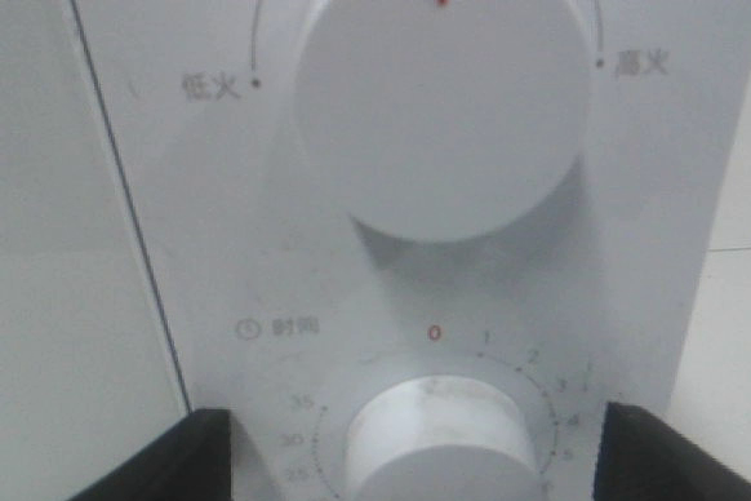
What does the arm have to do, in the gripper's frame, to bring its fingertips to the timer knob at column 445, row 496?

The timer knob at column 445, row 496 is 0.5 cm right, 0.3 cm down and 0.9 cm back.

offset fingertips→the round button at column 443, row 110, gripper frame, all three axes

The fingertips need to go 0.3 cm right, 6.4 cm up and 2.2 cm back.

